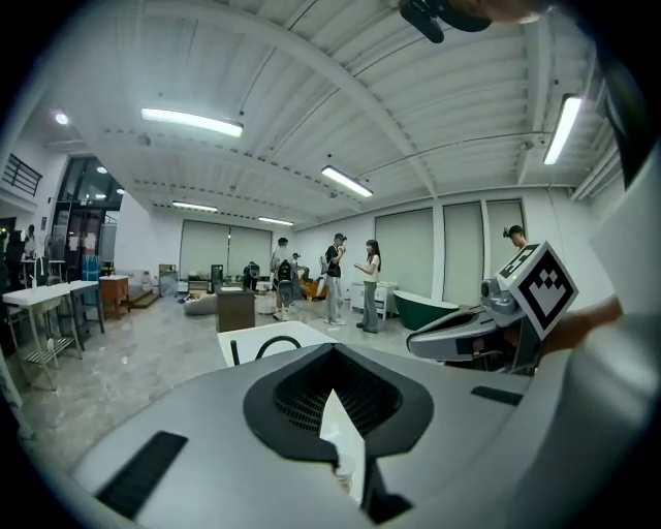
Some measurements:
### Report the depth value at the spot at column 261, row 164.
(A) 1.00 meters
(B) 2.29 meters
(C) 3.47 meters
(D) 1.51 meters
(B) 2.29 meters

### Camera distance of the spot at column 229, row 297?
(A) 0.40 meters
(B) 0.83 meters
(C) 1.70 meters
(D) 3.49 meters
(C) 1.70 meters

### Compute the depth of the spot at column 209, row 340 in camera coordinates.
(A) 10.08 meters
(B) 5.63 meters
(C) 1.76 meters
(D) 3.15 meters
(C) 1.76 meters

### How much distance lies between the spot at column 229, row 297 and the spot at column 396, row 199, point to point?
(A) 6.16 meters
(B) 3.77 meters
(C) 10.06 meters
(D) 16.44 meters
(B) 3.77 meters

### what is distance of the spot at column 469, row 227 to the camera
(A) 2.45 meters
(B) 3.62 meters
(A) 2.45 meters

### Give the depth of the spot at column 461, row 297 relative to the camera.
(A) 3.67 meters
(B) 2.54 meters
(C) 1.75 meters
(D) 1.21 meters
(B) 2.54 meters

